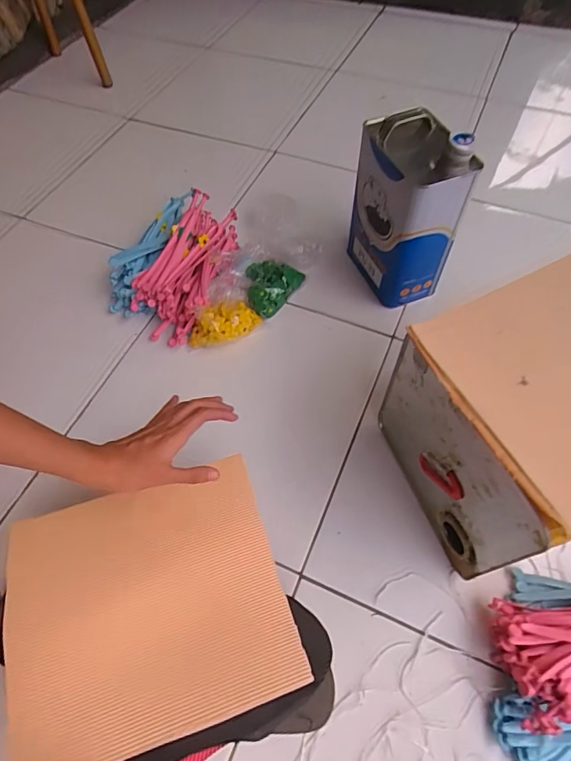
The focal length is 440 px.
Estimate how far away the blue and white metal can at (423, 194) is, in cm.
69.9
